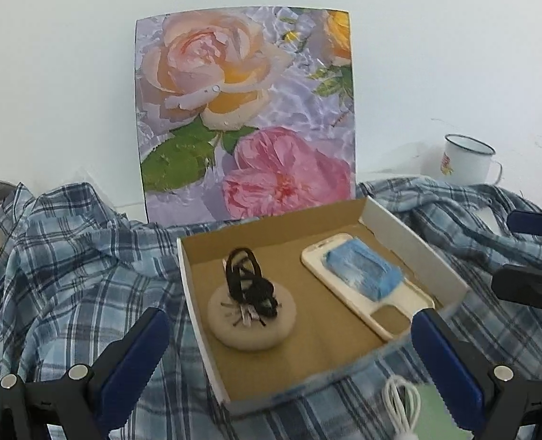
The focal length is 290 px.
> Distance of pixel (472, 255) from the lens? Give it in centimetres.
30.1 centimetres.
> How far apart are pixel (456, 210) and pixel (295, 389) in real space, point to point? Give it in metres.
Around 0.313 metres, point to point.
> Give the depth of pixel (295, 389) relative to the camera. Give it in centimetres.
Its depth is about 17.9 centimetres.
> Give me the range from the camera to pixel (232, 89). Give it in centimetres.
I'd estimate 35.0 centimetres.
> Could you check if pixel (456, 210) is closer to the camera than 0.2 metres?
no
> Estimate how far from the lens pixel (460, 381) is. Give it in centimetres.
It's roughly 6.2 centimetres from the lens.
